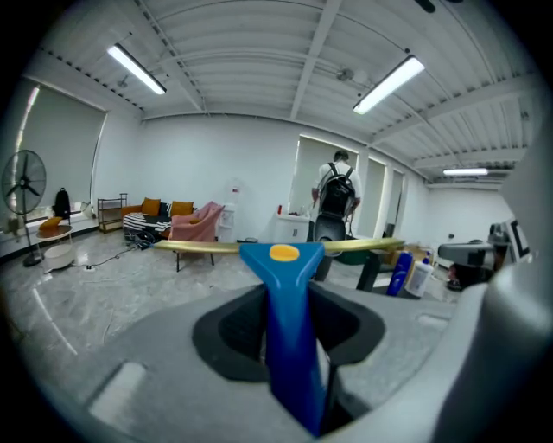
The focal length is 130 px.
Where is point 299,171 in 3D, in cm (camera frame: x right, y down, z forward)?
(33.5, -100.2, 261.7)

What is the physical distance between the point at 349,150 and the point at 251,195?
2.495 metres

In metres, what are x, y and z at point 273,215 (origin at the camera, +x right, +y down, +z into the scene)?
(-0.198, -0.077, 2.614)

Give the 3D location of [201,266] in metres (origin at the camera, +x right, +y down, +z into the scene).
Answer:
(-1.127, 0.641, 1.573)

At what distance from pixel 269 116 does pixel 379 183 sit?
3.105 metres

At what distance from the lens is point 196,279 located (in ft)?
4.247

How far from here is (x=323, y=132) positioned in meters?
2.497

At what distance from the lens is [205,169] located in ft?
7.430

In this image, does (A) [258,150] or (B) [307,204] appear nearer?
(A) [258,150]

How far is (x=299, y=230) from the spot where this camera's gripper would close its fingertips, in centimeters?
213.4

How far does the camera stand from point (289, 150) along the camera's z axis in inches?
97.08

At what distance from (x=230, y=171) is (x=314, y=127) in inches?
80.01

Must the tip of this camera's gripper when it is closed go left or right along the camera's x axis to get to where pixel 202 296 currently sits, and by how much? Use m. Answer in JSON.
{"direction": "left", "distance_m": 0.821}

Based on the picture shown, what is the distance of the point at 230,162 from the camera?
2326 mm

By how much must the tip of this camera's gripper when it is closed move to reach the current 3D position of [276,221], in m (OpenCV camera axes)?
(-0.114, -0.016, 2.042)

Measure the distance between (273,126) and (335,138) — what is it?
1.401m

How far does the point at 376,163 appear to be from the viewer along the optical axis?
9.224 feet

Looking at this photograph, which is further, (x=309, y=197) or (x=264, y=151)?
(x=309, y=197)

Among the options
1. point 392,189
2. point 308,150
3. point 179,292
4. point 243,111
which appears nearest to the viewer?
point 179,292

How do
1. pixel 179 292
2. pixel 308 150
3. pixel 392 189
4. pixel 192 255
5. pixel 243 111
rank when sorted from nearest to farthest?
pixel 179 292, pixel 192 255, pixel 243 111, pixel 308 150, pixel 392 189

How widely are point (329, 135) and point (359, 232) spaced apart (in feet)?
7.946

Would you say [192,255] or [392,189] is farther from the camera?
[392,189]

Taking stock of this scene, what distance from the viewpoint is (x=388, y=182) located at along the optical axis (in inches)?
111.44

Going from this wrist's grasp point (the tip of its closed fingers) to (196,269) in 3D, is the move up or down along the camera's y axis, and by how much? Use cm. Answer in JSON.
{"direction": "down", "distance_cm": 60.0}

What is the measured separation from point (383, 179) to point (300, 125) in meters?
2.551

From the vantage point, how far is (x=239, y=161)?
2.351 meters

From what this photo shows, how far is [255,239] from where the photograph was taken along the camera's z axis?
7.659 feet
